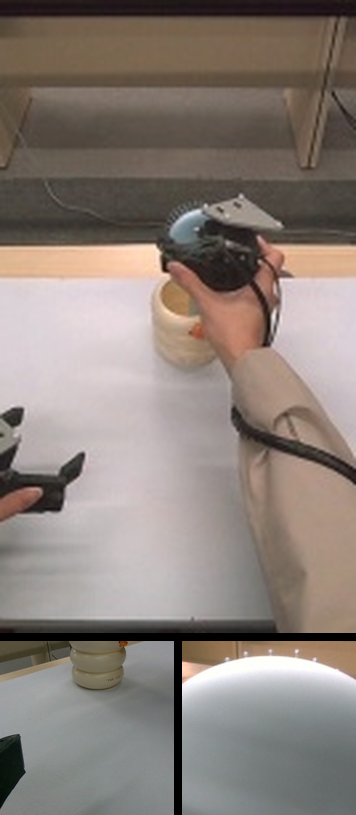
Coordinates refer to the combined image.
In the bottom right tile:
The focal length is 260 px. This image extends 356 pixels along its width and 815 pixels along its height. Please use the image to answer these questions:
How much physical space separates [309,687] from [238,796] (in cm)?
3.3

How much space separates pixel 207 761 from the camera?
6.5 centimetres

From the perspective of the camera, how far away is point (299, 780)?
0.213 feet

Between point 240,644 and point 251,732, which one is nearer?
point 251,732

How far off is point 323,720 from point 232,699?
0.02 m

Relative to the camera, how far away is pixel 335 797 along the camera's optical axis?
0.07 meters

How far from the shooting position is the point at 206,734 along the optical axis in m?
0.06

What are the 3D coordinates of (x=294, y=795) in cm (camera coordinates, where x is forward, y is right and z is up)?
(6.6, 0.6, -1.7)

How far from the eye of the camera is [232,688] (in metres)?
0.06

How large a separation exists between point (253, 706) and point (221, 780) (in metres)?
0.02

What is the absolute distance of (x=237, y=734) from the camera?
64mm

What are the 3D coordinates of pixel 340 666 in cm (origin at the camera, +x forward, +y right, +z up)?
(151.4, 39.8, 35.3)

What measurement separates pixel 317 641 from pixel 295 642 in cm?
12.7

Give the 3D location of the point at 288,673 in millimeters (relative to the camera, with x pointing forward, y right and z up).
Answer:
(65, 5, 14)

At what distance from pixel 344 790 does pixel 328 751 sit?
11mm

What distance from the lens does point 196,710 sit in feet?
0.21

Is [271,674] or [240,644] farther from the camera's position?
[240,644]

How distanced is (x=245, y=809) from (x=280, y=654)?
159.0 cm

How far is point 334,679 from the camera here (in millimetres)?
67

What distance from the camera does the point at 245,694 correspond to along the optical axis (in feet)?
0.21

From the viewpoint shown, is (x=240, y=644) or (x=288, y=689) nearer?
(x=288, y=689)
